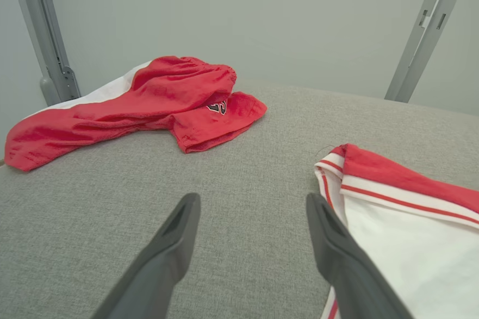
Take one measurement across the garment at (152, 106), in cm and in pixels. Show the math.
Physical span ≈ 27.7 cm
Edge pixels: (18, 122), (251, 96)
Span in the image = sqrt((251 - 18)^2 + (122 - 96)^2) = 234 px
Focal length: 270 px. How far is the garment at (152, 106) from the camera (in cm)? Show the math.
Depth = focal length * physical span / span in the image = 270 * 27.7 / 234 = 32.0 cm
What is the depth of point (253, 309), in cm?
17.6
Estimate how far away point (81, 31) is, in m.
0.740
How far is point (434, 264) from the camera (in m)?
0.204
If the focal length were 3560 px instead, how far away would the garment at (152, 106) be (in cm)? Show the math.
Depth = focal length * physical span / span in the image = 3560 * 27.7 / 234 = 421.4 cm
